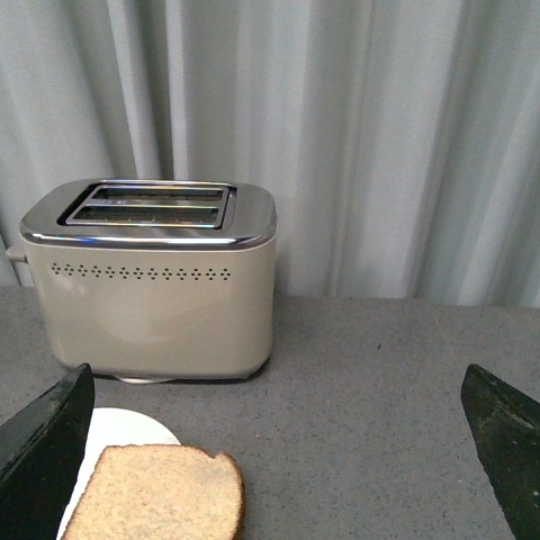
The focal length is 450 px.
The side offset from the fingertips to the bread works out to 2.4in left.
The distance between the camera and the bread comes out to 13.9in.
With respect to the fingers, the toaster is located on the left.
